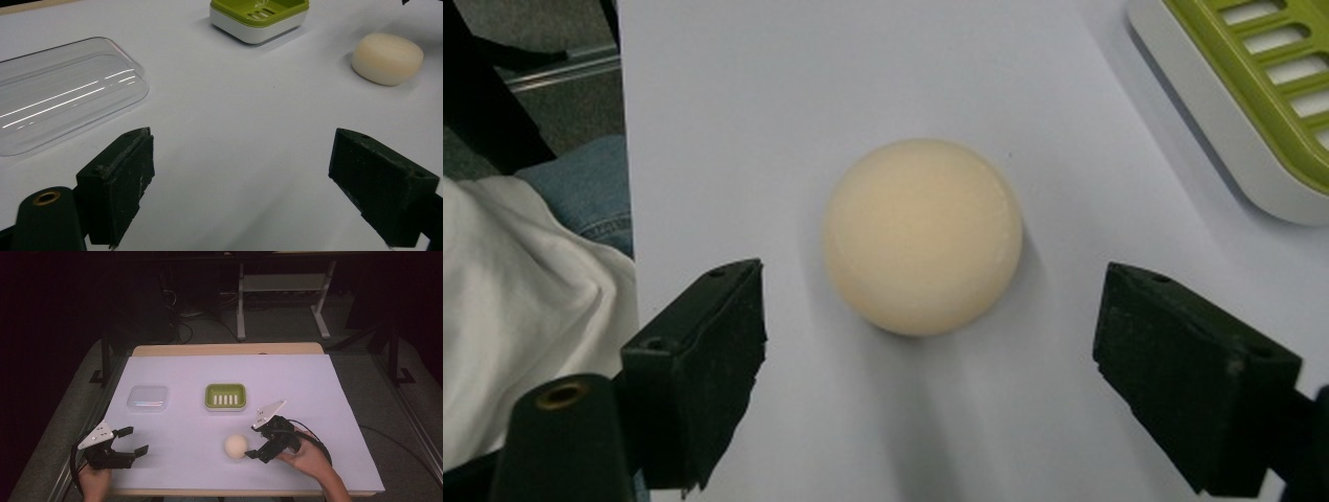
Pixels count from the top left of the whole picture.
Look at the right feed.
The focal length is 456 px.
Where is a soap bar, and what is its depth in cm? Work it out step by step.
Position in the image: (920, 235)
Edge pixels: (851, 307), (992, 165)
Apparent size = √((992 − 851)² + (307 − 165)²) = 200 px
Physical size ≈ 6.5 cm
Distance from the camera = focal length × physical size ÷ apparent size = 456 × 6.5 ÷ 200 = 14.8 cm
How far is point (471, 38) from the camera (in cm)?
37.6
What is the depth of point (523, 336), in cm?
24.0
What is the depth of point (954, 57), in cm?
21.3
